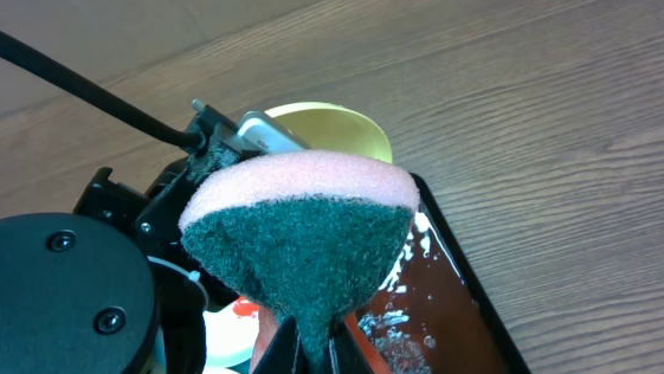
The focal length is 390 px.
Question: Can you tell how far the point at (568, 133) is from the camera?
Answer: 19.0 inches.

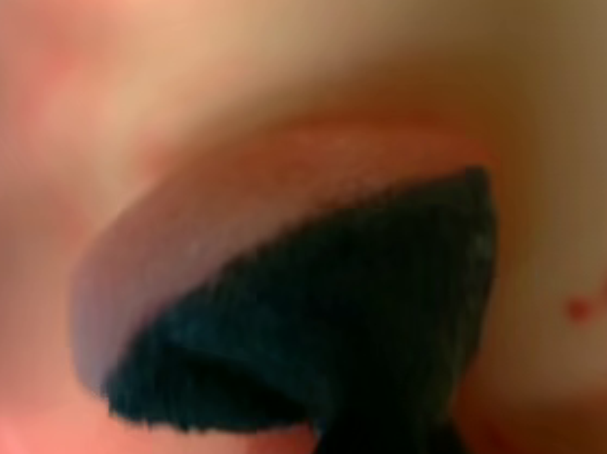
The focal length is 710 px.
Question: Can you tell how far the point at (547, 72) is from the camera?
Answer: 3.4 inches.

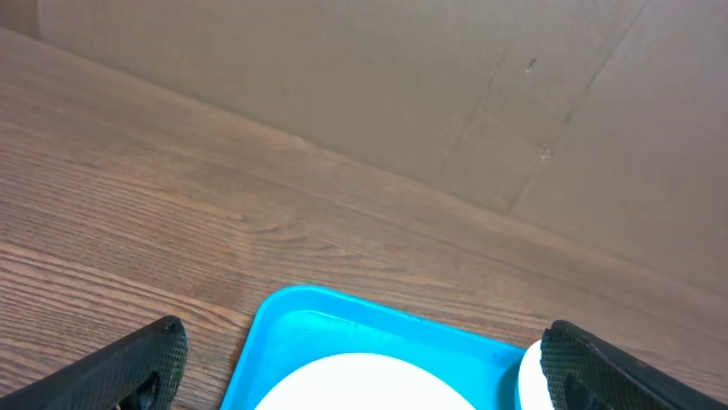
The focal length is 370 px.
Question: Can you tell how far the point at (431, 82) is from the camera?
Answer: 22.4 inches.

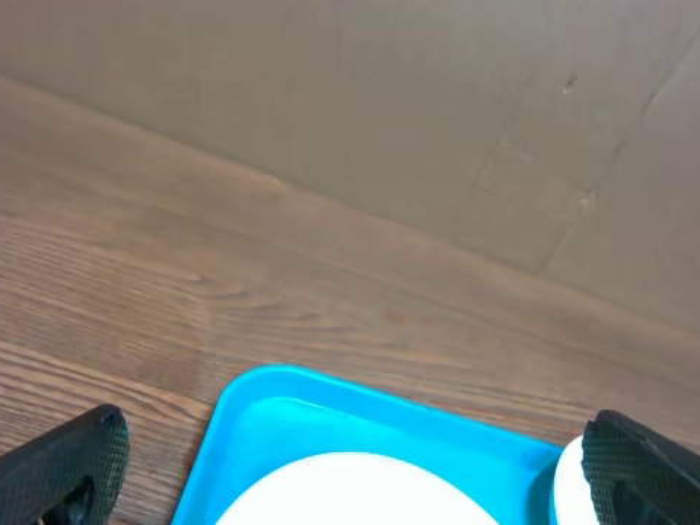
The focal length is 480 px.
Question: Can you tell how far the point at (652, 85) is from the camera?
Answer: 21.4 inches.

